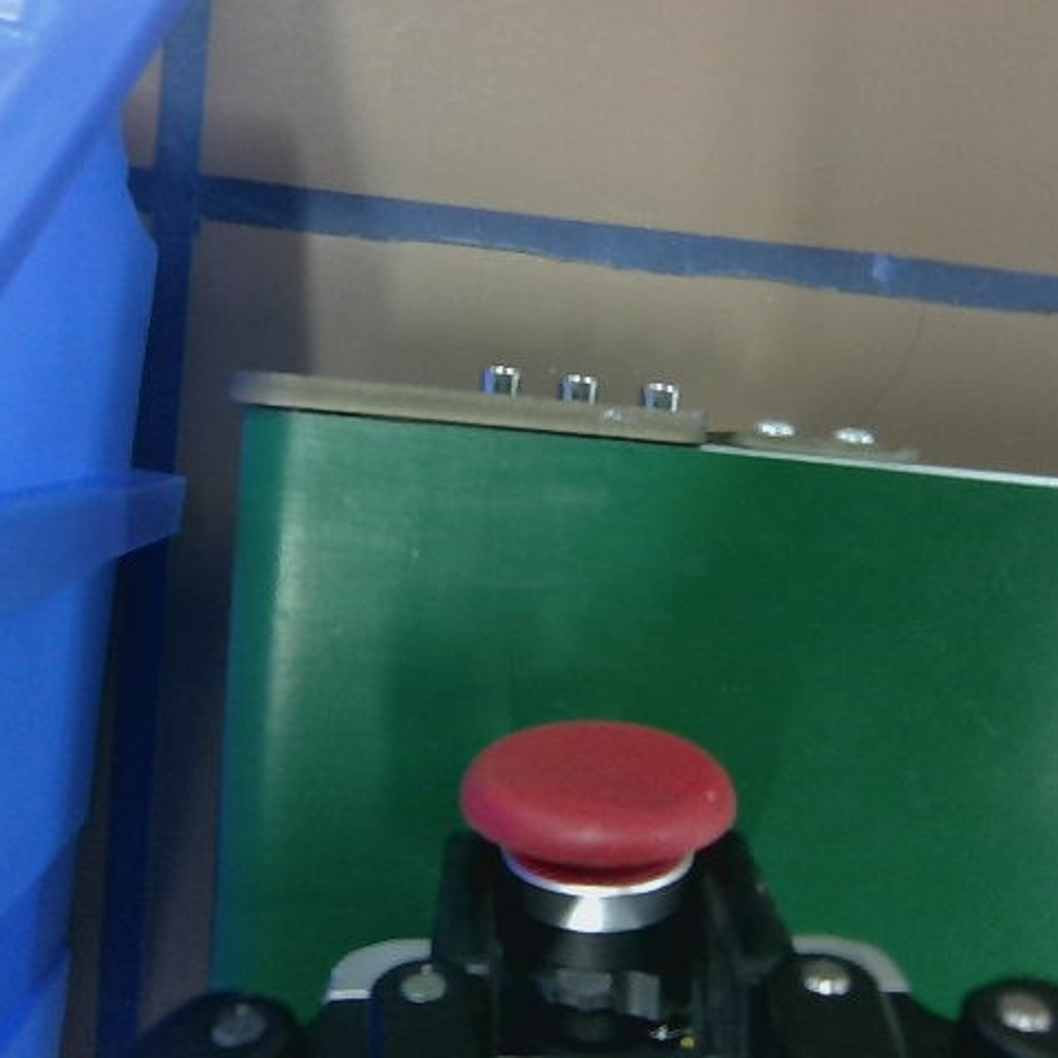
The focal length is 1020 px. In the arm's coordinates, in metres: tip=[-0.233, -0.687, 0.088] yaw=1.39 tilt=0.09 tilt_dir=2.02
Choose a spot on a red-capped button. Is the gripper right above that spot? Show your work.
Red-capped button: pixel (598, 803)
Where the gripper would land: (592, 899)
Offset right in the image ≈ -0.003 m
Offset up in the image ≈ 0.025 m
Image right, in the arm's axes = (cos(yaw), sin(yaw)) = (cos(1.39), sin(1.39)) = (0.180, 0.984)
Image up, in the arm's axes = (-sin(yaw), cos(yaw)) = (-0.984, 0.180)
Move = offset right × image right + offset up × image up = -0.003 × (0.180, 0.984) + 0.025 × (-0.984, 0.180) = (-0.025, 0.002) m
Target = tip + move = (-0.233, -0.687) + (-0.025, 0.002) = (-0.258, -0.685) m
Length of the move = √((-0.025)² + 0.002²) = 0.025 m
Lined up (within 0.02 m)? 0.025 ≥ 0.02, so no
